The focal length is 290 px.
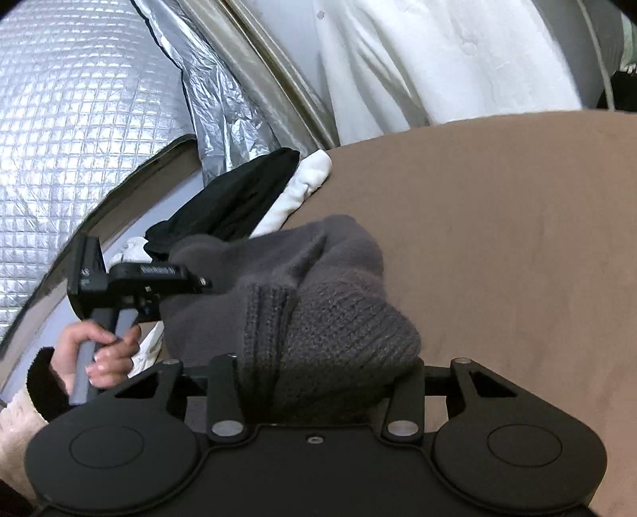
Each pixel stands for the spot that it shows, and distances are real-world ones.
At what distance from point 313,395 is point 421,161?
54.8cm

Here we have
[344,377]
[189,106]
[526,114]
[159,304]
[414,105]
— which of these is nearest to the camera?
[344,377]

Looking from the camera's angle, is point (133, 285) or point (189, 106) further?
point (189, 106)

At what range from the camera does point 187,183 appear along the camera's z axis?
122.7 centimetres

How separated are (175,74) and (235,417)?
56.06 inches

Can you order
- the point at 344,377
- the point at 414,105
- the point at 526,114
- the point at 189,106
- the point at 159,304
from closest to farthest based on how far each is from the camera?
the point at 344,377
the point at 159,304
the point at 526,114
the point at 414,105
the point at 189,106

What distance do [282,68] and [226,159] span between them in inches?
20.13

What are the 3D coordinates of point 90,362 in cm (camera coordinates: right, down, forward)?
(-24.0, 9.5, 24.2)

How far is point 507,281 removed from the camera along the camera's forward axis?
24.2cm

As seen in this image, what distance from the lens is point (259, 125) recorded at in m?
1.20

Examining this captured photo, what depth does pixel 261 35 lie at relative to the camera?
3.389ft

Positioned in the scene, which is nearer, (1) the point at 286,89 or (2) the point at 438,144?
(2) the point at 438,144

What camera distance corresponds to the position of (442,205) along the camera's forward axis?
15.22 inches

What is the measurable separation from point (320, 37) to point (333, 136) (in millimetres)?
544

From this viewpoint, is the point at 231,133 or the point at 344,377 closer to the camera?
the point at 344,377

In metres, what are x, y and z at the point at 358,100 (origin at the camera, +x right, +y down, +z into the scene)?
(0.156, -0.598, 0.880)

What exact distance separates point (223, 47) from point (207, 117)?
0.34m

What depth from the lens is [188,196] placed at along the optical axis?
4.070 ft

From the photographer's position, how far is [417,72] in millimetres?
650

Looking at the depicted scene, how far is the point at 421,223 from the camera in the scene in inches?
15.01

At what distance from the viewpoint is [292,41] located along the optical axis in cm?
111.7

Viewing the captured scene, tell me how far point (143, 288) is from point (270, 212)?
345 millimetres

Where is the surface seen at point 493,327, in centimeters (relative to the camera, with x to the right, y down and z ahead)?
(15.7, 4.6, 22.0)
